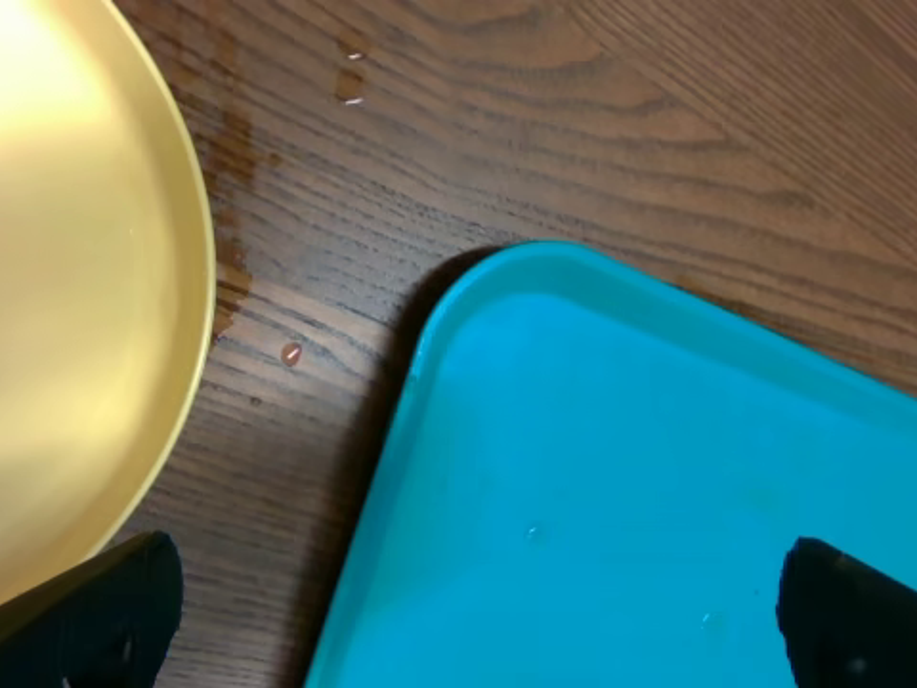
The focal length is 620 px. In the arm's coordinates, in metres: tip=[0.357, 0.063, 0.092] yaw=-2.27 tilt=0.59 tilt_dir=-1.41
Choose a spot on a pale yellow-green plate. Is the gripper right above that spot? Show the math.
Pale yellow-green plate: at (42, 247)
Going straight down, the gripper lands at: (341, 449)
Gap right in the image ~ -0.075 m
Gap up in the image ~ 0.057 m
Image right, in the arm's axes = (cos(yaw), sin(yaw)) = (cos(-2.27), sin(-2.27)) = (-0.644, -0.765)
Image up, in the arm's axes = (-sin(yaw), cos(yaw)) = (0.765, -0.644)
Move = gap right * image right + gap up * image up = -0.075 * (-0.644, -0.765) + 0.057 * (0.765, -0.644) = (0.092, 0.021) m
New position = tip + move = (0.357, 0.063) + (0.092, 0.021) = (0.449, 0.084) m
Length of the move = sqrt(0.092**2 + 0.021**2) = 0.094 m
Lined up (within 0.02 m)? 0.094 >= 0.02, so no
